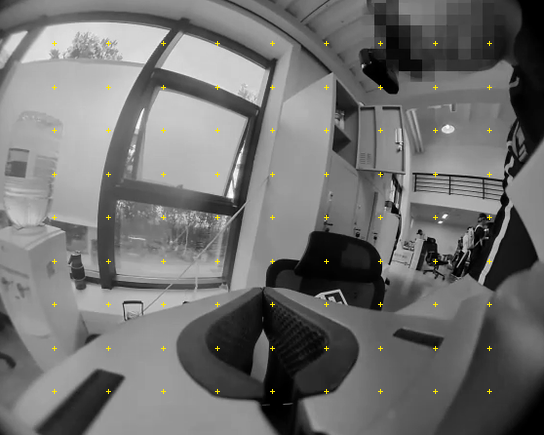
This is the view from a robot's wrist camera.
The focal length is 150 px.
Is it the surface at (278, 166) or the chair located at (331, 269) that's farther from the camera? The surface at (278, 166) sits farther back.
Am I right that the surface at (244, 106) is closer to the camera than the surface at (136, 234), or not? no
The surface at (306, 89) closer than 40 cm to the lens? no
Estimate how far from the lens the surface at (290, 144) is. About 77.5 cm from the camera.
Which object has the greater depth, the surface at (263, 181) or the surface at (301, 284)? The surface at (263, 181) lies farther out.
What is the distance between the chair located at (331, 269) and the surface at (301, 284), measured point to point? About 12.3 cm.
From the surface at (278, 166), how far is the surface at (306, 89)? My estimate is 51.1 cm.
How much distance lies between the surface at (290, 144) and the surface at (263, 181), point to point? roughly 29.3 cm
